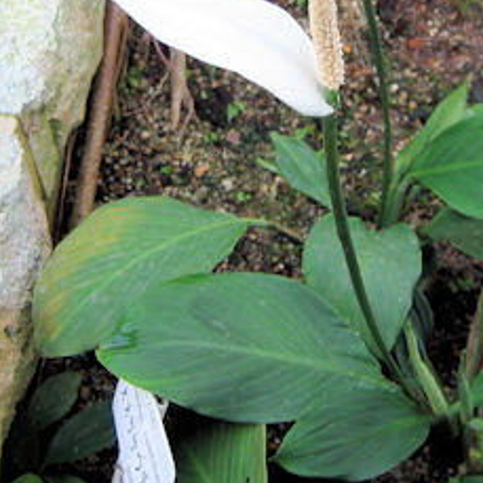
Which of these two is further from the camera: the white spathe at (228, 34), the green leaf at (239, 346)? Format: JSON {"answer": "green leaf"}
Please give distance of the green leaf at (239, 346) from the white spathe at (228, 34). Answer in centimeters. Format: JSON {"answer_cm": 30.6}
